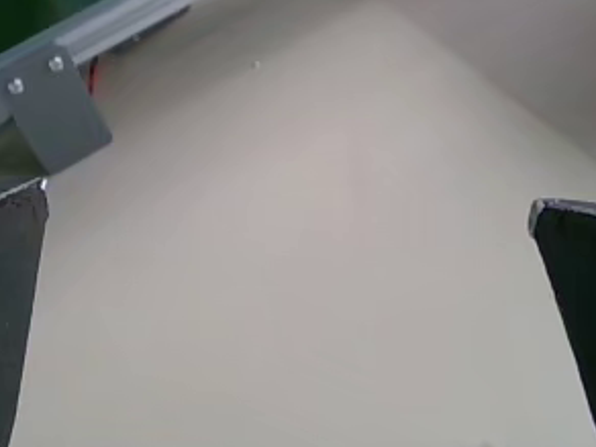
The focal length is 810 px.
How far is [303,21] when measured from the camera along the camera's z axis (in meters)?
0.469

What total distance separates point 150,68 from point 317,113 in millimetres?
134

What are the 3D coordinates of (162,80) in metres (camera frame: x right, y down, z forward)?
(-0.079, -0.084, 0.467)

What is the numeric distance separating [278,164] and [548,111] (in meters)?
0.119

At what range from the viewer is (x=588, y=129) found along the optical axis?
32.4 cm

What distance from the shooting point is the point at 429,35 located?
16.51 inches

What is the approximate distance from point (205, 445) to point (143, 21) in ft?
0.692

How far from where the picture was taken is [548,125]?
0.334 metres

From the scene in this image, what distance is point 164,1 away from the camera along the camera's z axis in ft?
1.262

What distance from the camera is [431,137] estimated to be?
0.354 m

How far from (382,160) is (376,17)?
0.130m

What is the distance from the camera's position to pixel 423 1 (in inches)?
17.62

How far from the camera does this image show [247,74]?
0.444 meters

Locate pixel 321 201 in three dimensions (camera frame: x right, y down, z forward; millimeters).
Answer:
(10, -10, 346)

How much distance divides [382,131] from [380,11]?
0.113 m

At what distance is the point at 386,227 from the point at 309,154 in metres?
0.070

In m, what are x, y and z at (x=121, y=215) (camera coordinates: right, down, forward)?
(-0.085, -0.004, 0.386)

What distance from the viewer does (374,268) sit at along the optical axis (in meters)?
0.305

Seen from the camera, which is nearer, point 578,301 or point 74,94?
point 578,301
